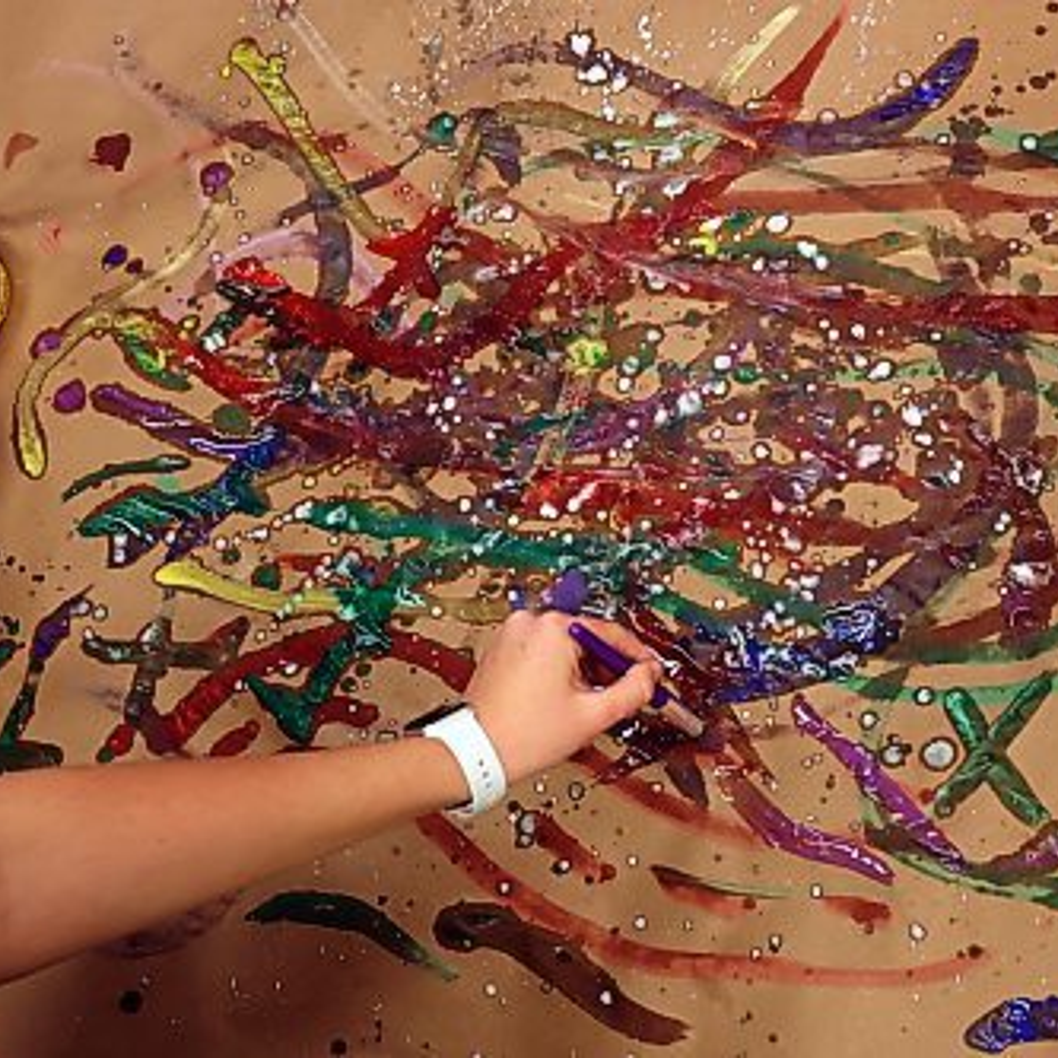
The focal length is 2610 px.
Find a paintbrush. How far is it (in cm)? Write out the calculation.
Pixel: (624, 665)
Opposite edges: (570, 624), (700, 732)
Size in pixels = sqrt((700 - 570)^2 + (732 - 624)^2) = 169 px
Real size ≈ 9.9 cm
Distance = focal length * real size / size in pixels = 2610 * 9.9 / 169 = 152.9 cm
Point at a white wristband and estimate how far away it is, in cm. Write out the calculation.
Pixel: (471, 760)
Opposite edges: (455, 710), (487, 808)
Size in pixels = sqrt((487 - 455)^2 + (808 - 710)^2) = 103 px
Real size ≈ 5.7 cm
Distance = focal length * real size / size in pixels = 2610 * 5.7 / 103 = 144.4 cm
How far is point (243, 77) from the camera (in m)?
1.854
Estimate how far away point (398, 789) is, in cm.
139.6
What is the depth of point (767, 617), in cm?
162.4
